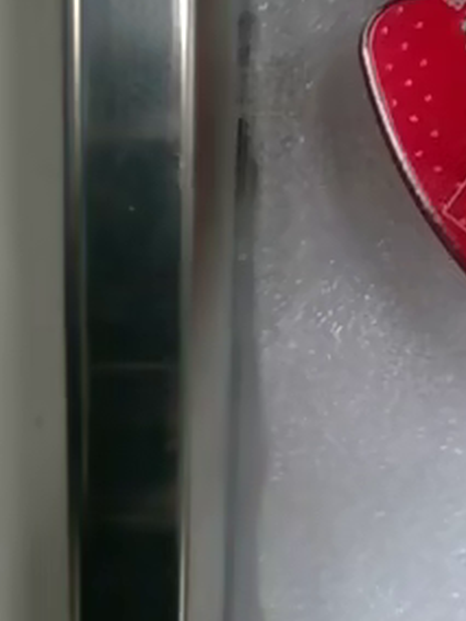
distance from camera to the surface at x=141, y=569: 0.08 m.
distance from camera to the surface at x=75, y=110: 0.08 m.
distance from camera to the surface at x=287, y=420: 0.10 m.
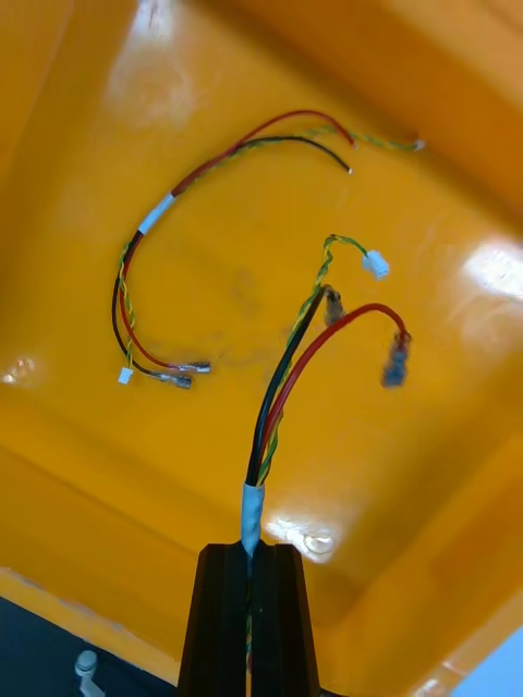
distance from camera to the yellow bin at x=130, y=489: 0.26 m.
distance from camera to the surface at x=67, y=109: 0.20 m.
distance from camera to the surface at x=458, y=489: 0.25 m.
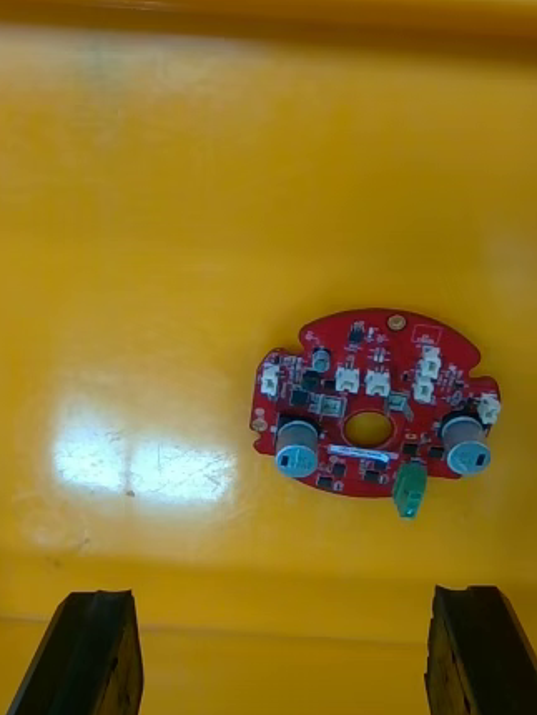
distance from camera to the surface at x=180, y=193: 0.22 m.
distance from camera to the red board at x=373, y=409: 0.25 m.
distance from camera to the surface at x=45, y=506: 0.29 m.
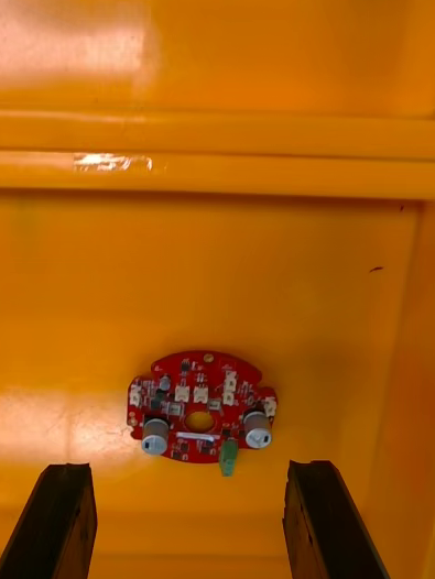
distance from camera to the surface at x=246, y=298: 0.26 m.
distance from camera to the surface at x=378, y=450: 0.30 m.
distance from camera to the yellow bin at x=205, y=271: 0.25 m.
